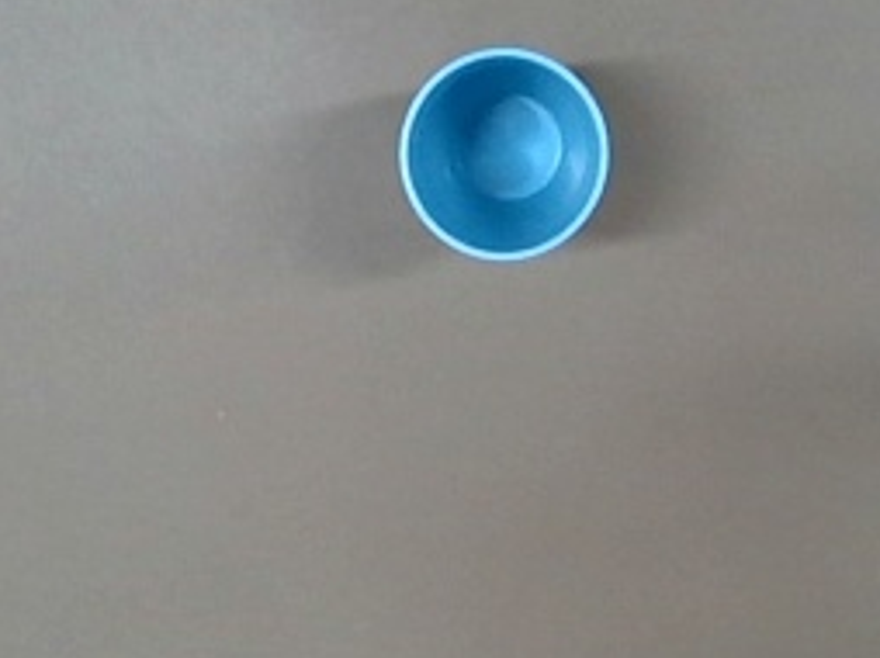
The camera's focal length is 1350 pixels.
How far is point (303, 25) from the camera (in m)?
0.591
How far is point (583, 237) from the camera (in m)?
0.604
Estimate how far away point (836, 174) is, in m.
0.599
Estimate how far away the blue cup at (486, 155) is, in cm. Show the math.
True span ≈ 8.1 cm
Opposite edges: (400, 155), (608, 155)
Span in pixels = 608 - 400 = 208 px
Depth = focal length × true span / span in pixels = 1350 × 8.1 / 208 = 52.6 cm
